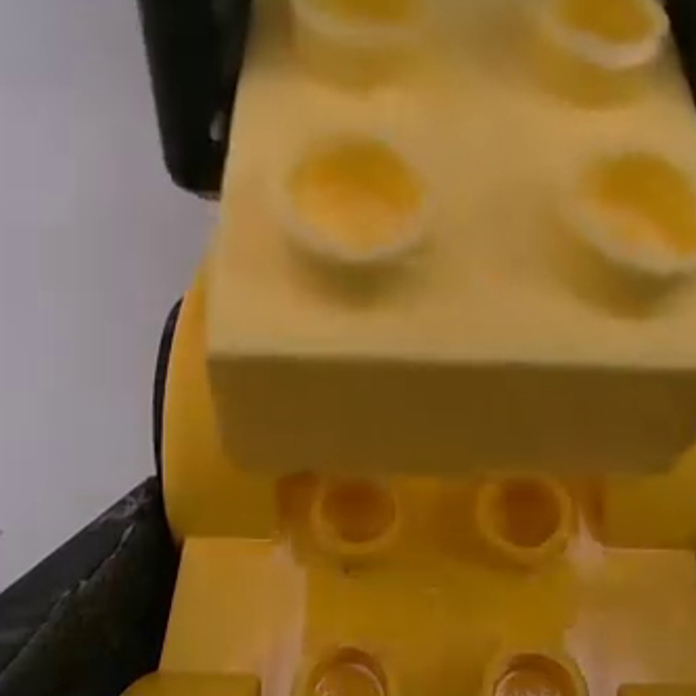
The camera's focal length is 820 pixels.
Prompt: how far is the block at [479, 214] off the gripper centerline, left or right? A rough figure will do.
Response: 3 mm right

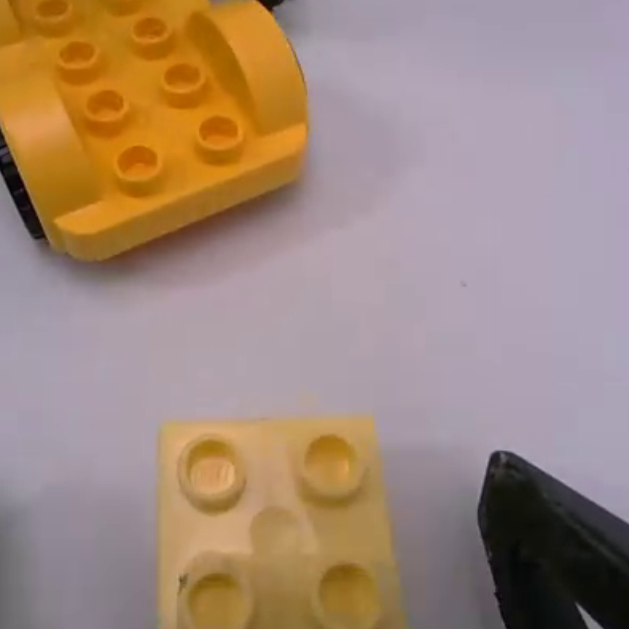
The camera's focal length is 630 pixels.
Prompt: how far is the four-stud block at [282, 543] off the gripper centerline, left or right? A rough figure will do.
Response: 7 mm right

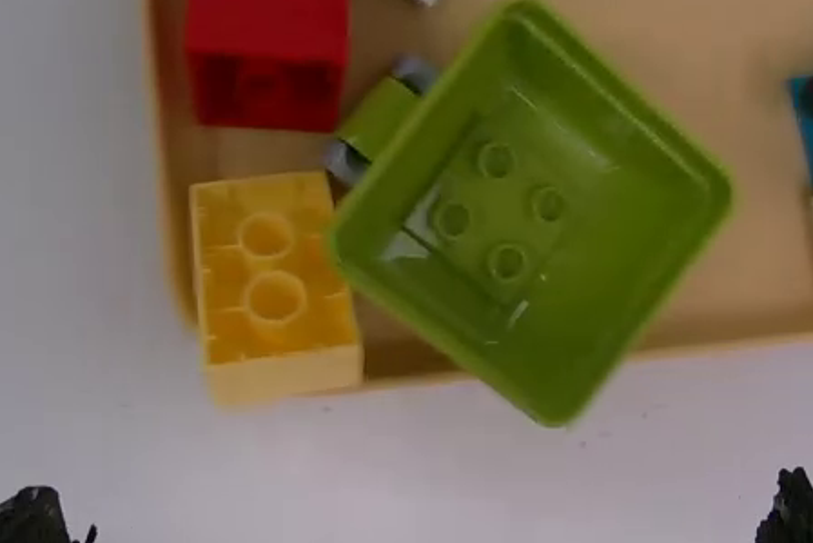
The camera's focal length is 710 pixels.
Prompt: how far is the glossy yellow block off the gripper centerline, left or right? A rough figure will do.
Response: 28 mm left

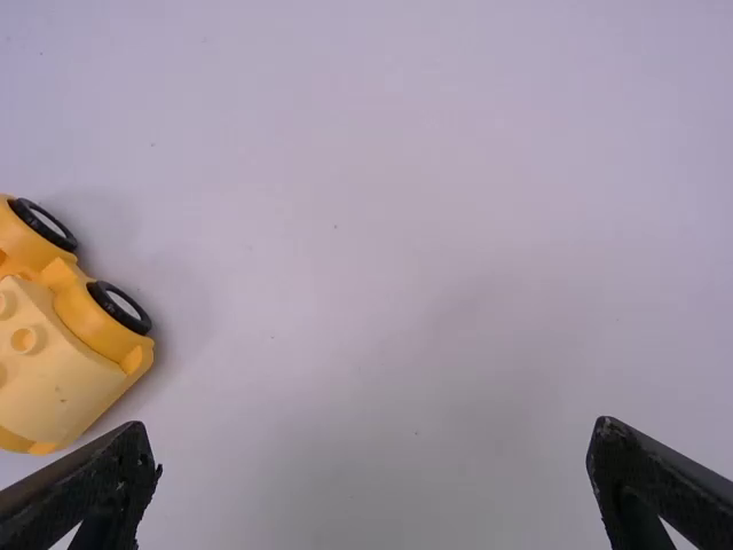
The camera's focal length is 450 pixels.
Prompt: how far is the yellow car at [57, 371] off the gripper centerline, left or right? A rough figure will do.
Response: 99 mm left

